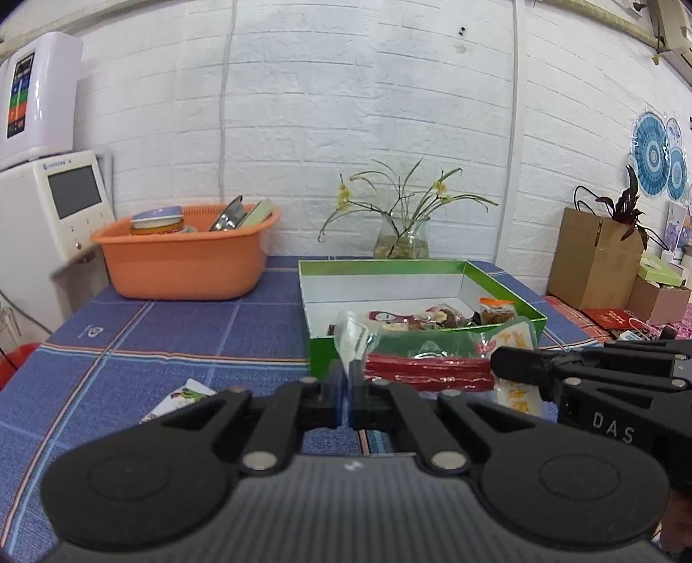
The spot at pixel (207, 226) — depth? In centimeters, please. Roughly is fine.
About 62 centimeters
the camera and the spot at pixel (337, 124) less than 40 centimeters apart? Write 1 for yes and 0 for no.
0
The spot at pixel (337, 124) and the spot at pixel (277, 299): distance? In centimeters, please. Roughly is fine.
About 38 centimeters
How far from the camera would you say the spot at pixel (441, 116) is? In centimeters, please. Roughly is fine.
About 63 centimeters
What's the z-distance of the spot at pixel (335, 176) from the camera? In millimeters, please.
About 655 millimeters
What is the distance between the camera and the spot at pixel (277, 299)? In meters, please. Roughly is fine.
About 0.50 meters
